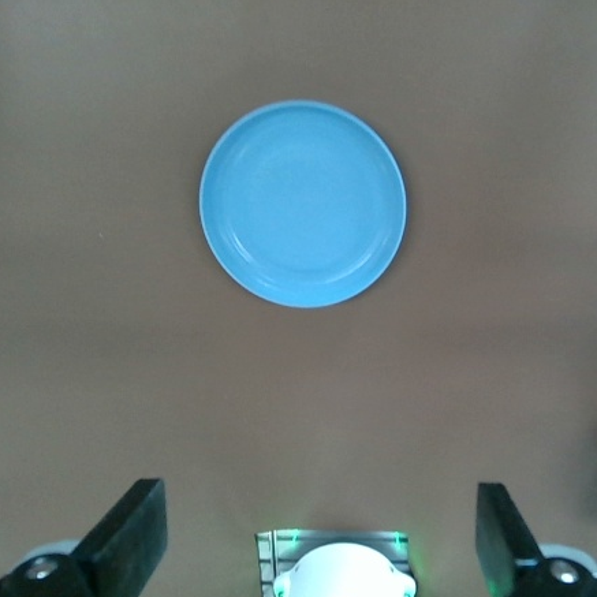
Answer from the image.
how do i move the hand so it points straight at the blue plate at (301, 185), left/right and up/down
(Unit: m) 0.045 left and 0.133 up
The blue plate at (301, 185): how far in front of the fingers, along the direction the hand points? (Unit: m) 0.376
